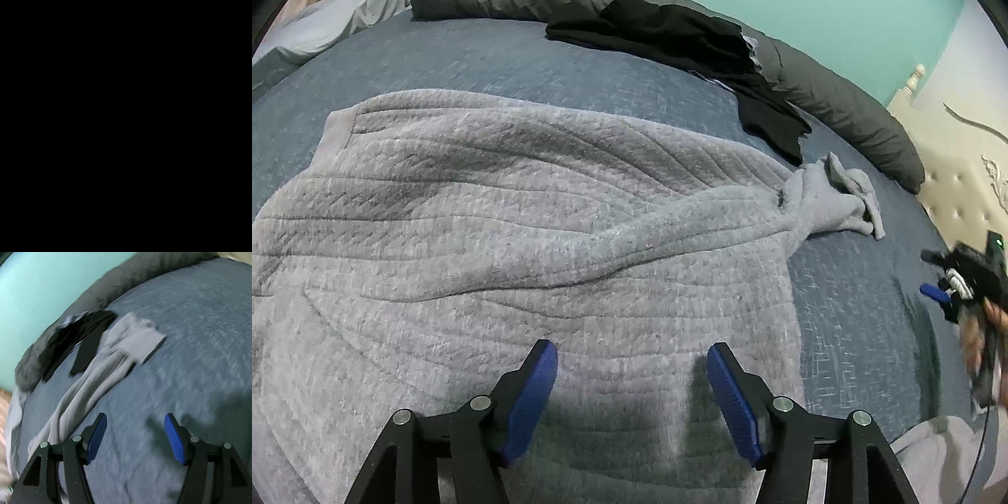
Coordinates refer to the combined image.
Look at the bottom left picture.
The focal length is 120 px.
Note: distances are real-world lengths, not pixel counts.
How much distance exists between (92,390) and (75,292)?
88.4 centimetres

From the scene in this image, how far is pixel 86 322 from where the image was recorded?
18.99 inches

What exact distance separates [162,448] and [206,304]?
0.322 meters

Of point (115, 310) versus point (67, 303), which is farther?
point (67, 303)

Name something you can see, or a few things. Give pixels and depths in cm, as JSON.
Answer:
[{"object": "grey sleeve", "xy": [101, 372], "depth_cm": 24.0}]

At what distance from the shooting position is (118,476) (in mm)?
143

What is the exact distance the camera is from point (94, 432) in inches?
3.26

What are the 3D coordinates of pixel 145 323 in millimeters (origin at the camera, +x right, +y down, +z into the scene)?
(41, -123, 247)

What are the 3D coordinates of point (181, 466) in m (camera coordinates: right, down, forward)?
(0.068, 0.112, 0.106)

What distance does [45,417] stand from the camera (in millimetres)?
396

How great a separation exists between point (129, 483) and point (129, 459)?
0.044 metres

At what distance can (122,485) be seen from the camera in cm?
13.1

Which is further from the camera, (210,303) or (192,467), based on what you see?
(210,303)

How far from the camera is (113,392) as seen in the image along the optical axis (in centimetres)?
23.4

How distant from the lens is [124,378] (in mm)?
236

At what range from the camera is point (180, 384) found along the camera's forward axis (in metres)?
0.162

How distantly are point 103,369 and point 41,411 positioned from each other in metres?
0.477

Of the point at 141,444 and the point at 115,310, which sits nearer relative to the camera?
the point at 141,444
